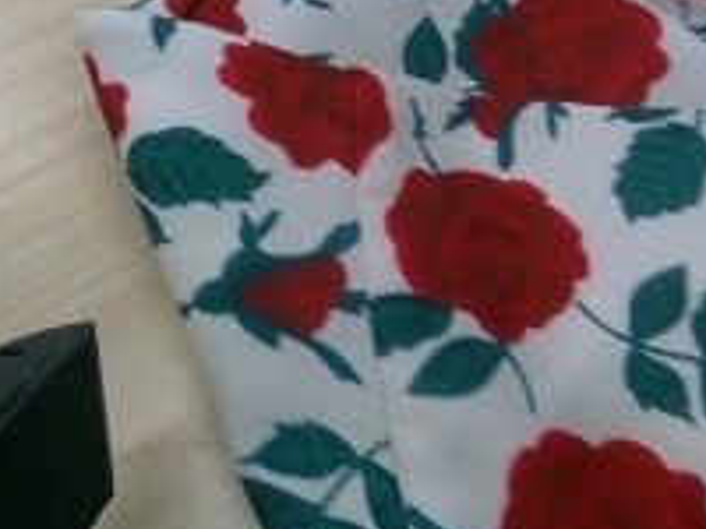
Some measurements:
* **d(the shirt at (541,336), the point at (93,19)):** 0.085 m
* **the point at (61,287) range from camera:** 0.122 m
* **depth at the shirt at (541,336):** 0.114 m
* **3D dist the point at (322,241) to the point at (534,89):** 0.053 m
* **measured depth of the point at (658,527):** 0.099 m
